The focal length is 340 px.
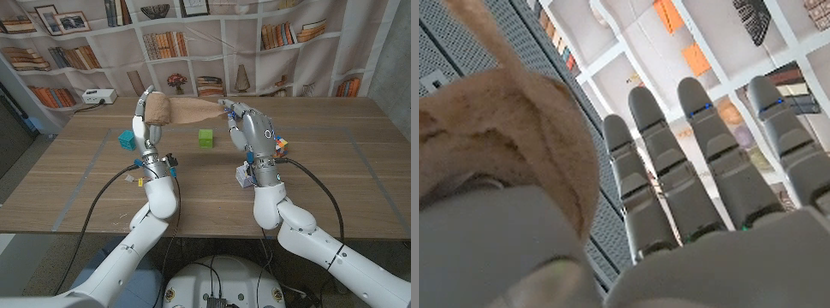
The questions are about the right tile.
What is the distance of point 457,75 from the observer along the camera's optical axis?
137.4cm

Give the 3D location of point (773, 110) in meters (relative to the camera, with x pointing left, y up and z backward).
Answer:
(-0.066, 0.018, -0.143)

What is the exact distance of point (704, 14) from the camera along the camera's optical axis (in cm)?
58.0

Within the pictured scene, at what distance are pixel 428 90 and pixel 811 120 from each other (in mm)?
1277

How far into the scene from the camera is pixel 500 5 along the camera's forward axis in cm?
154.2

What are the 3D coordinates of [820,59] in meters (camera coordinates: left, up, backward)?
(-0.317, 0.139, -0.512)

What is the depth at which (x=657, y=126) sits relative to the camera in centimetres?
15.4

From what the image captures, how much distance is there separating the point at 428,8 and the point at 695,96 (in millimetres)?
1493

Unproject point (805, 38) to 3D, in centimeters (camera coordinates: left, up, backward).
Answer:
(-29.0, 16.9, -51.0)

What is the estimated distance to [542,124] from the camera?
8.1cm

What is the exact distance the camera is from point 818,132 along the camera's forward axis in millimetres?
572

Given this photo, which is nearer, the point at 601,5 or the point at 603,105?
the point at 601,5

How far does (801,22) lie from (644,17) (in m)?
0.288

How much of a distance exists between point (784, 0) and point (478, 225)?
0.567 meters

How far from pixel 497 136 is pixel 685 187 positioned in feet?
0.241

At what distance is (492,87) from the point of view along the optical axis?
0.261 feet

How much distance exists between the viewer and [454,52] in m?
1.381

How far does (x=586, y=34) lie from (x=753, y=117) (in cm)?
39.9

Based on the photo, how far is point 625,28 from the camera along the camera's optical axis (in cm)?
69.1
